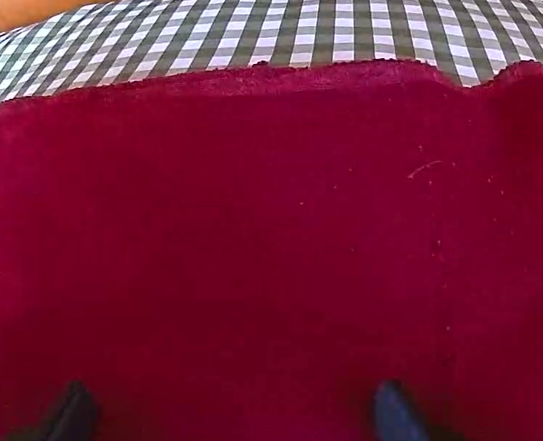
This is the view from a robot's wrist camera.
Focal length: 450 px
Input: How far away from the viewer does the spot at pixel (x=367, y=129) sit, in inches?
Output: 6.7 inches
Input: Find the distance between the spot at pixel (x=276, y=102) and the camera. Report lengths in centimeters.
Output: 18.1 centimeters
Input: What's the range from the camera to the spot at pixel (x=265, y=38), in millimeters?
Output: 333 millimeters
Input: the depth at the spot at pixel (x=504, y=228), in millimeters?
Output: 141 millimeters
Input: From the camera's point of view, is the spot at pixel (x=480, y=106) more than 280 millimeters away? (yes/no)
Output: No
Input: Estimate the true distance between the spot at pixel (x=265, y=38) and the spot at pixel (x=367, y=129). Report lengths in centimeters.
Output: 19.9 centimeters
